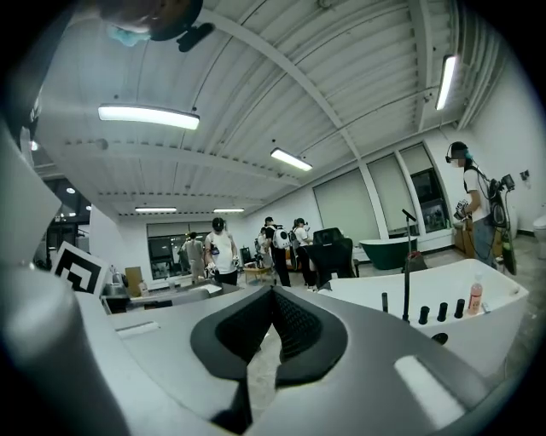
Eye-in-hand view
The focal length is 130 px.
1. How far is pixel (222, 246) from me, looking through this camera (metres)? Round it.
2.0 metres
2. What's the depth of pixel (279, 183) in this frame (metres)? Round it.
4.1 metres
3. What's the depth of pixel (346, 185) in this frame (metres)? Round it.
3.3 metres
